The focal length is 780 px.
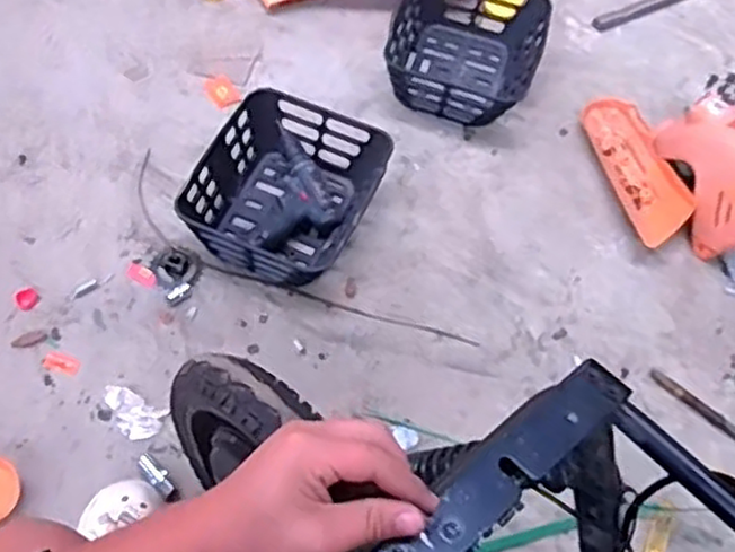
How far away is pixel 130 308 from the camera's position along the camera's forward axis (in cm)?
123.5

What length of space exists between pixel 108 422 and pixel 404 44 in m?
0.981

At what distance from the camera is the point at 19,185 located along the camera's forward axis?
4.386 ft

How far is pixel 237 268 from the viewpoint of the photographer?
50.49 inches

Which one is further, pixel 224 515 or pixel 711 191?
pixel 711 191

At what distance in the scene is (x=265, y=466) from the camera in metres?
0.427

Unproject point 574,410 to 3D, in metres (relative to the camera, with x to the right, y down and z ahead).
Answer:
(0.127, 0.086, 0.507)

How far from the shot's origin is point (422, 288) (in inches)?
54.00

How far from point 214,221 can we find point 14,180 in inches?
14.56

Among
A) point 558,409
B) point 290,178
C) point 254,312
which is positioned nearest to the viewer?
point 558,409

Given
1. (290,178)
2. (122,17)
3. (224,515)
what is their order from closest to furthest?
(224,515)
(290,178)
(122,17)

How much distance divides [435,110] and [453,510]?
1.253 m

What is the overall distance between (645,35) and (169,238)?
1205mm

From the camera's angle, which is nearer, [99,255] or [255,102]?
[99,255]

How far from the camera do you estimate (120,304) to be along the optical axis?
123.3 centimetres

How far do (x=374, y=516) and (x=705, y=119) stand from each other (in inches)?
50.93

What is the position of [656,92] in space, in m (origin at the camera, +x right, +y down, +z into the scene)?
(0.594, -0.380, 1.766)

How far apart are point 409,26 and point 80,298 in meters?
0.889

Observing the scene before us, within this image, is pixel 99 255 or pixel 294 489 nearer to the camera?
pixel 294 489

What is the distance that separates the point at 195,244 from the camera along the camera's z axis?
1.353 metres

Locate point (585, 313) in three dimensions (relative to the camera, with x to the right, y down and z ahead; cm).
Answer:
(36.6, 6.8, 140.0)

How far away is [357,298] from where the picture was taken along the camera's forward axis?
133.6 centimetres

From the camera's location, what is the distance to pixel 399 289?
1361 millimetres
